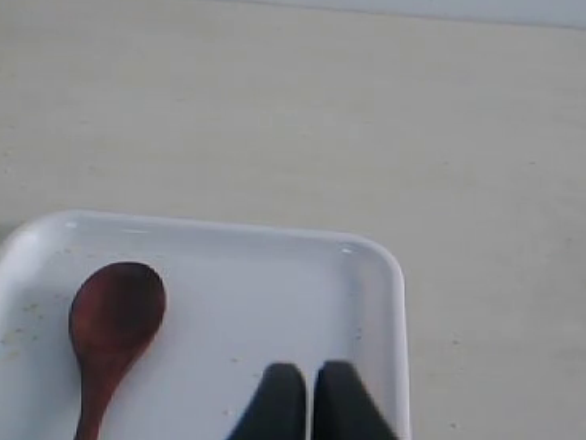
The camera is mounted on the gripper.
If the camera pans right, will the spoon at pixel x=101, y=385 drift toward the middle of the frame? no
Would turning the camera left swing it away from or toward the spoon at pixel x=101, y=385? toward
